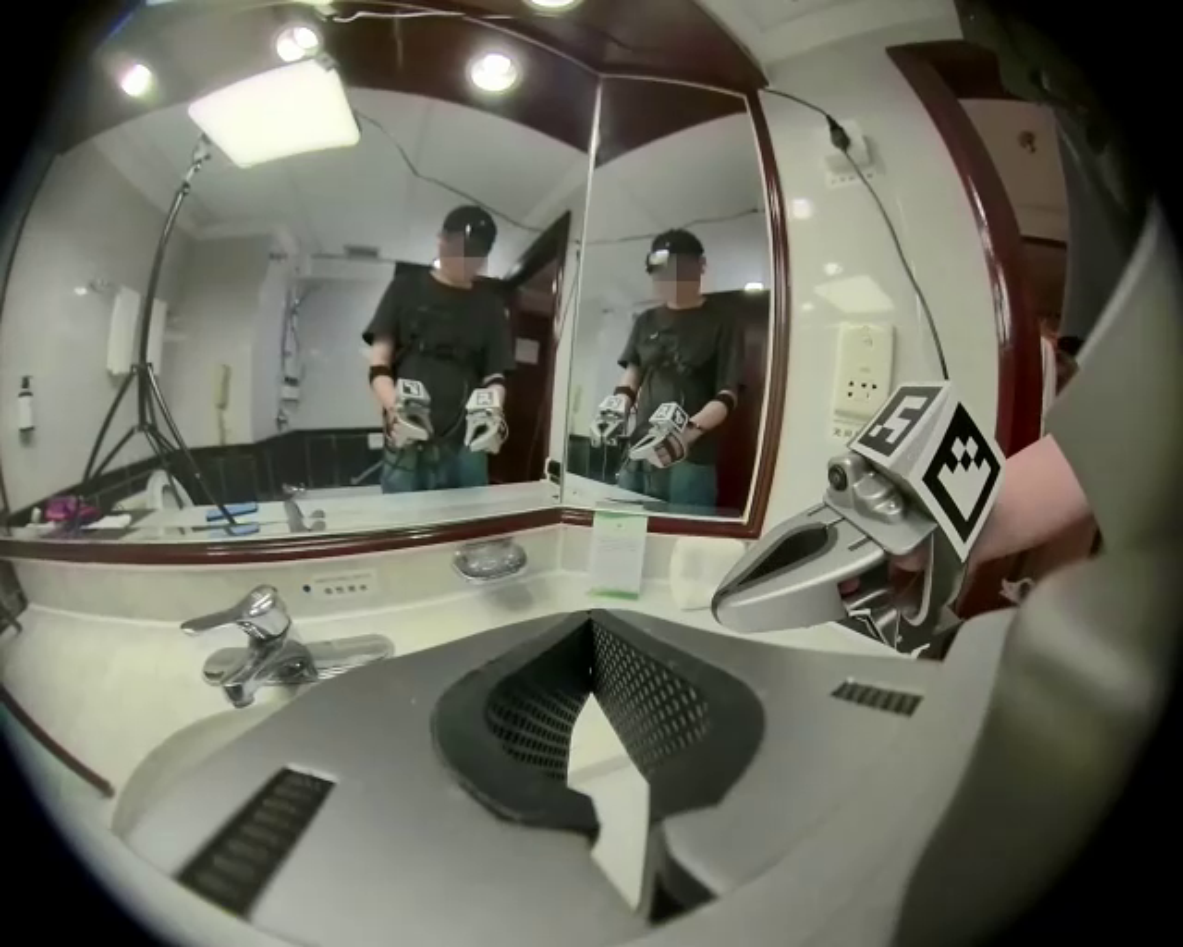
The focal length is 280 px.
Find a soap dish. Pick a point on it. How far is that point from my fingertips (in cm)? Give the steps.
Where the fingertips would meet: pixel (605, 597), depth ≈ 11.0 cm
Soap dish: pixel (490, 557), depth ≈ 40.0 cm
Ahead = object depth − fingertip depth = 40.0 − 11.0 = 29.0 cm
Right of the fingertips ≈ -15.4 cm
Down from the fingertips ≈ 8.0 cm
Straight-line distance = √(ahead² + right² + down²) = √(29.0² + (-15.4)² + 8.0²) = 33.8 cm
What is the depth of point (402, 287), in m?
0.734
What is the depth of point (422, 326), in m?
0.799
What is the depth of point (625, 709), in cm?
8.4
